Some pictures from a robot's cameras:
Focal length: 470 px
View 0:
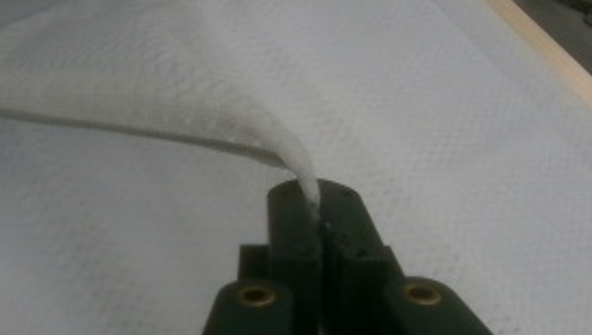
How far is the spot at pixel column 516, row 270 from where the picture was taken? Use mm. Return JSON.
{"answer_mm": 261}
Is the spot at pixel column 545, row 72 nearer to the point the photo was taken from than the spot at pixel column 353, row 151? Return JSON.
{"answer": false}
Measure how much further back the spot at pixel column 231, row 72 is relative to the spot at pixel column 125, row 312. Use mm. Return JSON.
{"answer_mm": 85}
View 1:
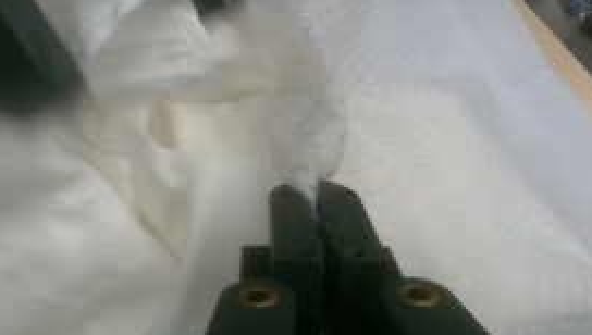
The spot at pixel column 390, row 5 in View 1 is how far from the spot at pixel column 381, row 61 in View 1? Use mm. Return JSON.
{"answer_mm": 67}
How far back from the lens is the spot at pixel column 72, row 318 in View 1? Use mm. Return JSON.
{"answer_mm": 173}
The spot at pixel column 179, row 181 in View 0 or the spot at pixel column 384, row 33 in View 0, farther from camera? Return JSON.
{"answer": "spot at pixel column 384, row 33 in View 0"}
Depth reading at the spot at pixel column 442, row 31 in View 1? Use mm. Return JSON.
{"answer_mm": 399}
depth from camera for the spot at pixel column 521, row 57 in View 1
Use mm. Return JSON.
{"answer_mm": 414}
